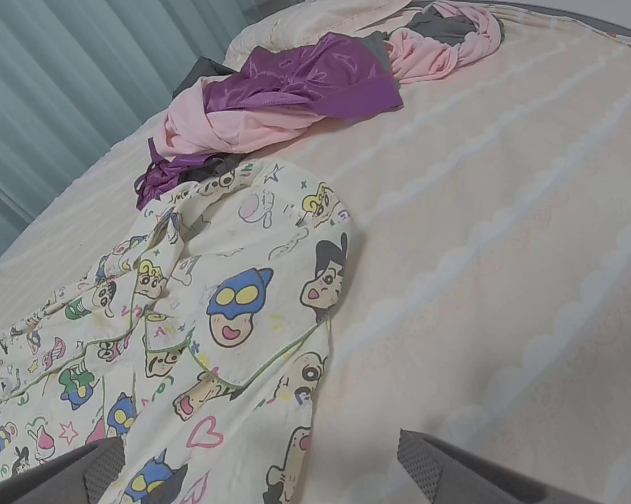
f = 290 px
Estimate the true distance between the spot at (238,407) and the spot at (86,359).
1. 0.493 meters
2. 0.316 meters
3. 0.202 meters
3. 0.202 meters
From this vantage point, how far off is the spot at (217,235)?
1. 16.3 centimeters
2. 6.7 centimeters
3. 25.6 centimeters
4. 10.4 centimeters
3. 25.6 centimeters
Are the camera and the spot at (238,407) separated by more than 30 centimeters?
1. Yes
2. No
2. No
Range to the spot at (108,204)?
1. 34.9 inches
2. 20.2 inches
2. 20.2 inches
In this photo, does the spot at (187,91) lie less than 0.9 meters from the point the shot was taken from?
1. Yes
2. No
1. Yes
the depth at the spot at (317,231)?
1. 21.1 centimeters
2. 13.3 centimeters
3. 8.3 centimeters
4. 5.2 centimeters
1. 21.1 centimeters
